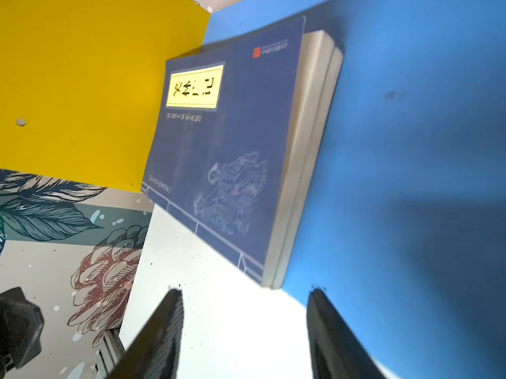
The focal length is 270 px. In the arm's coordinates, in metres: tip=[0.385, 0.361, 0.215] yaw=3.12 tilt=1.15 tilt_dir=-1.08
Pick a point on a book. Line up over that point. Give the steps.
Book: at (247, 94)
Going straight down, the gripper lands at: (328, 297)
Gap right in the picture ≈ -0.017 m
Gap up in the picture ≈ 0.105 m
Picture right, in the arm's axes = (cos(yaw), sin(yaw)) = (cos(3.12), sin(3.12)) = (-1.000, 0.022)
Picture up, in the arm's axes = (-sin(yaw), cos(yaw)) = (-0.022, -1.000)
Move = gap right · picture right + gap up · picture up = -0.017 · (-1.000, 0.022) + 0.105 · (-0.022, -1.000) = (0.015, -0.105) m
Goal = tip + move = (0.385, 0.361) + (0.015, -0.105) = (0.400, 0.256) m
Length of the move = √(0.015² + (-0.105)²) = 0.106 m
Lined up before the move (within 0.02 m)? 0.106 ≥ 0.02, so no
